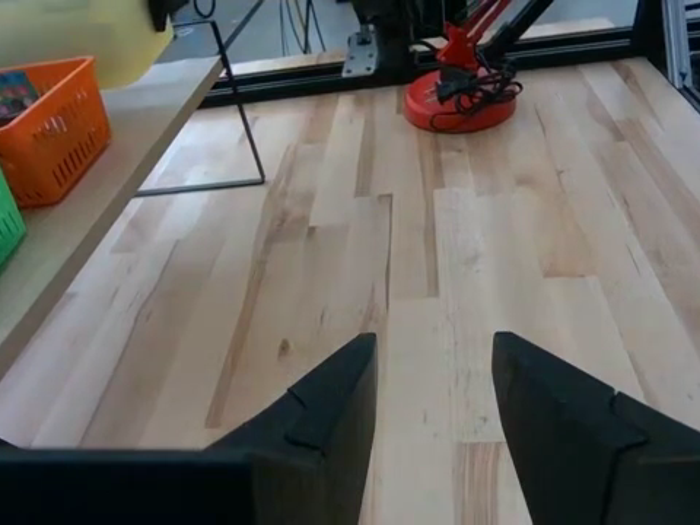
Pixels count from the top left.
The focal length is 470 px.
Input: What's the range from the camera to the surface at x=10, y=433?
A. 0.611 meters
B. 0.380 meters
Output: B
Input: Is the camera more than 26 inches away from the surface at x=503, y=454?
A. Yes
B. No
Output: B
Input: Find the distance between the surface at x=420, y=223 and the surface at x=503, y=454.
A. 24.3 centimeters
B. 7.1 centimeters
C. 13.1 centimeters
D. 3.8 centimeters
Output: A
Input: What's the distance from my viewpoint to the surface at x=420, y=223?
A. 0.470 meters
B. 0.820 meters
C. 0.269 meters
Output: A
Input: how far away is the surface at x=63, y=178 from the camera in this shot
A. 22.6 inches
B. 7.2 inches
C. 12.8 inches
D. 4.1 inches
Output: C
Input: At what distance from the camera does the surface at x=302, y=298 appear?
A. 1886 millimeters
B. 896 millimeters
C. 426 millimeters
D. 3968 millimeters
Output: C
